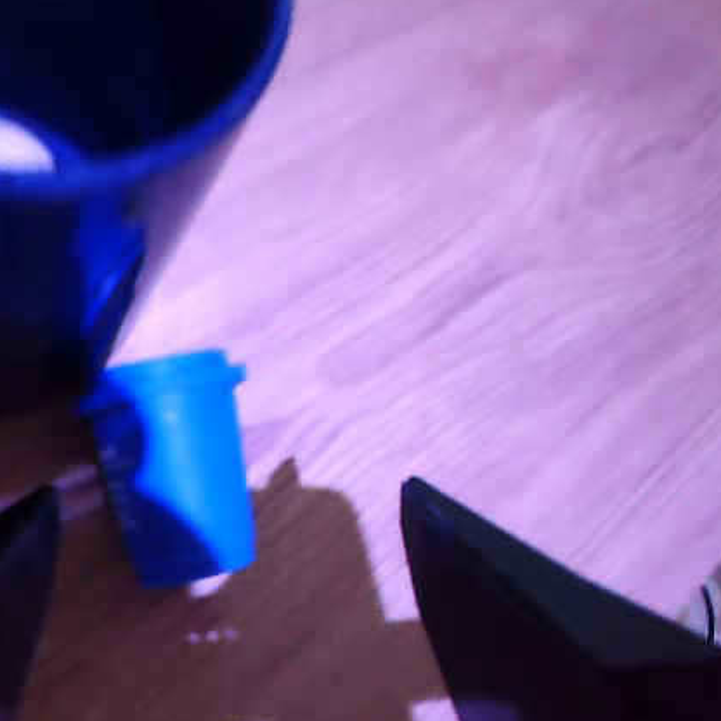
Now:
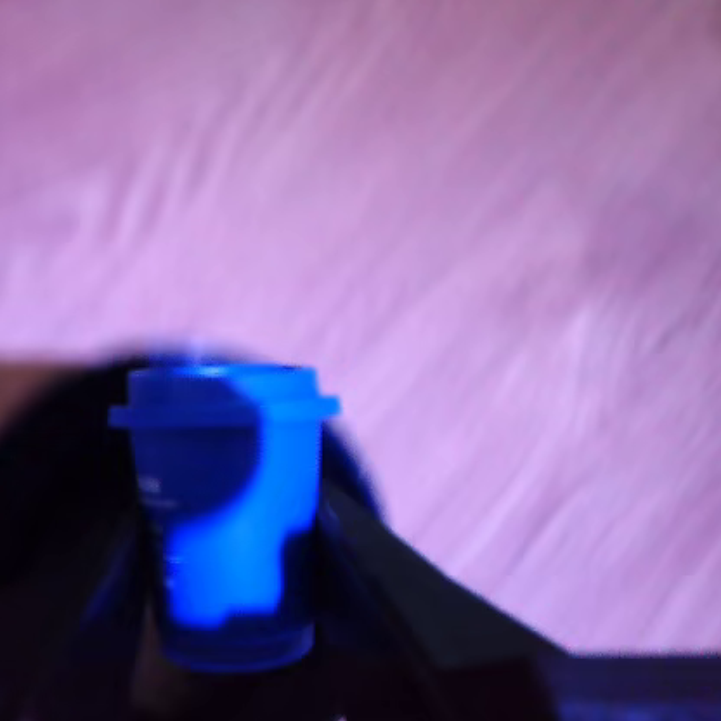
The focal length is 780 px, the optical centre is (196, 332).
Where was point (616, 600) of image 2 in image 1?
[544, 391]
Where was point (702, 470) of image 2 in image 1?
[662, 288]
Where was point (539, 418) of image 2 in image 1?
[492, 193]
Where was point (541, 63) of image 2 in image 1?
out of view
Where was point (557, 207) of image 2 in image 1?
[549, 1]
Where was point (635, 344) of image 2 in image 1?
[609, 150]
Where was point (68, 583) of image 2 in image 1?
on the gripper
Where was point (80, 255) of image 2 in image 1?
out of view
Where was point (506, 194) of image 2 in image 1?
out of view
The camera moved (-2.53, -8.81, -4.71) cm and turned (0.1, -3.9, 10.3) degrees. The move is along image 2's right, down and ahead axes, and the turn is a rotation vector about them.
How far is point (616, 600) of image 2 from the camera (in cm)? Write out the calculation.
Match in image 1: (544, 391)
Lens distortion: small
Without the rotation = (544, 391) rotated by (-0.1, 3.9, -10.3) degrees = (615, 324)
Parallax in y = 324 − 600 = -276 px
Pixels from centre = 324 − 332 = -8 px
Depth = (focal length × move down − pixels from centre × move ahead) ÷ parallax = (780 × (-8.81) − (-8) × (-4.71)) ÷ (-276) = (-6871.8 − 37.68) ÷ (-276) = -6909.48 ÷ (-276) = 25.0 cm
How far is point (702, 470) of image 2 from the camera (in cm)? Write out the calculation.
Match in image 1: (662, 288)
Lens distortion: small
Without the rotation = (662, 288) rotated by (-0.1, 3.9, -10.3) degrees = (721, 196)
Parallax in y = 196 − 470 = -274 px
Pixels from centre = 196 − 332 = -136 px
Depth = (focal length × move down − pixels from centre × move ahead) ÷ parallax = (780 × (-8.81) − (-136) × (-4.71)) ÷ (-274) = (-6871.8 − 640.56) ÷ (-274) = -7512.36 ÷ (-274) = 27.4 cm
